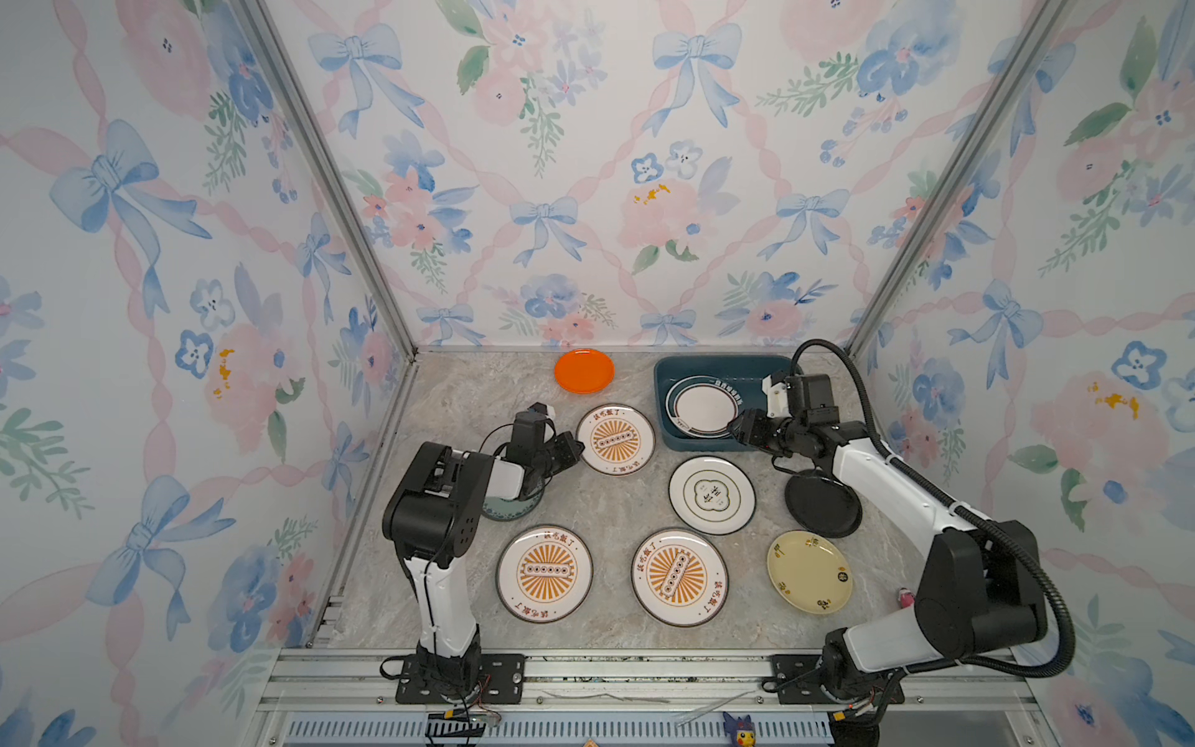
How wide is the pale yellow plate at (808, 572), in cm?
15.0
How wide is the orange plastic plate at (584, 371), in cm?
15.3
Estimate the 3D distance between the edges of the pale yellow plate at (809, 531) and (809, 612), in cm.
14.8
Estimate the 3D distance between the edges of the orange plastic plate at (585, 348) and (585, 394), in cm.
13.2
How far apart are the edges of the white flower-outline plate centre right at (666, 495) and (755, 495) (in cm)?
18.6
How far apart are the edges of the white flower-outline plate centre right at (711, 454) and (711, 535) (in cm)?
17.7
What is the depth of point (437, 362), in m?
1.21
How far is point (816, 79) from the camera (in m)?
0.80
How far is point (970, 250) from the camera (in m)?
0.89
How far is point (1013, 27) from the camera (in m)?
0.74
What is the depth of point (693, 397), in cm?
111.6
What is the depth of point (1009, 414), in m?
0.78
